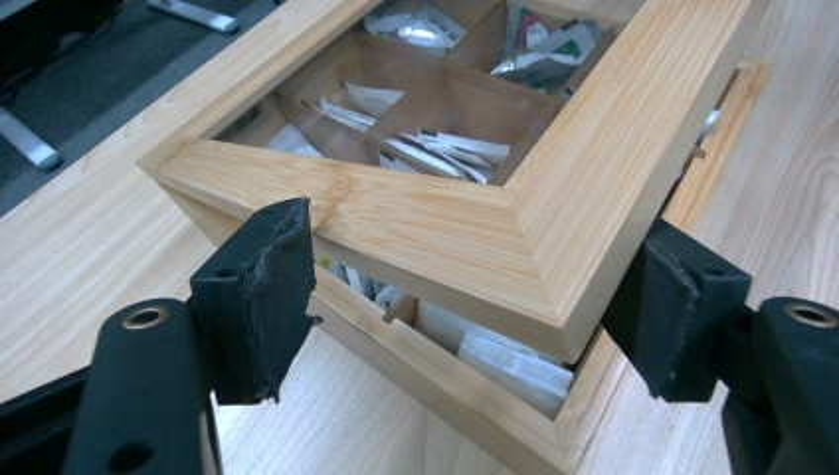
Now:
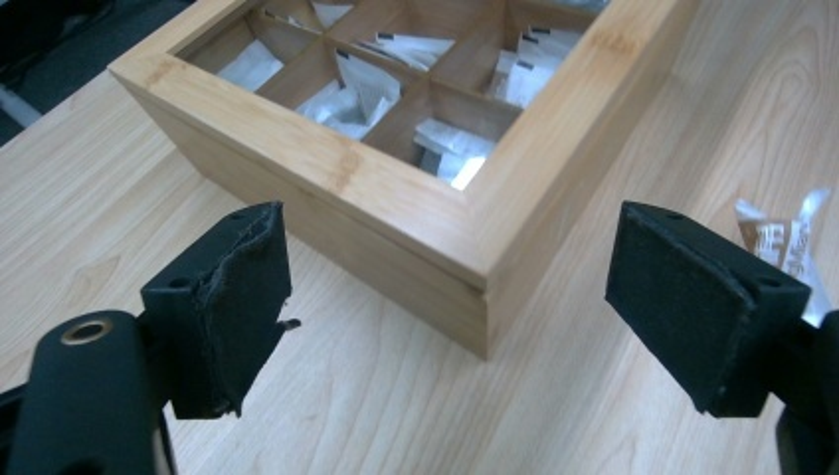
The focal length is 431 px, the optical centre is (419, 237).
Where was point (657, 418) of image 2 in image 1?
out of view
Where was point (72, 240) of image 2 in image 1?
[85, 325]
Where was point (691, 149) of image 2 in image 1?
[735, 250]
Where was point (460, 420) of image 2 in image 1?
out of view
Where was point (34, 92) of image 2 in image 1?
[26, 109]
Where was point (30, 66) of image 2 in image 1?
[23, 82]
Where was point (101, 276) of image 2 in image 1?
hidden
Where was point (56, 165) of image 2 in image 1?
[68, 235]
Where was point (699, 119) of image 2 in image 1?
[740, 217]
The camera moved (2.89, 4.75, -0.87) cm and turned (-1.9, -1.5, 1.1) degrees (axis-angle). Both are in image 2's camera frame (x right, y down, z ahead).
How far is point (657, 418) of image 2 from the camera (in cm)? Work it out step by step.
Match in image 1: out of view, so can't triangulate
Depth by eye: about 18.1 cm
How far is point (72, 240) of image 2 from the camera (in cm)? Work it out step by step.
Match in image 1: (85, 325)
Lens distortion: small
Without the rotation = (85, 325) rotated by (1.9, 1.5, -1.1) degrees = (106, 315)
Parallax in y = 315 - 240 = 75 px
Pixels from centre = 315 - 237 = 78 px
Depth = (focal length * move down - pixels from centre * move ahead) / parallax = (431 * 4.75 - 78 * (-0.87)) / 75 = (2047.25 - (-67.86)) / 75 = 2115.11 / 75 = 28.2 cm
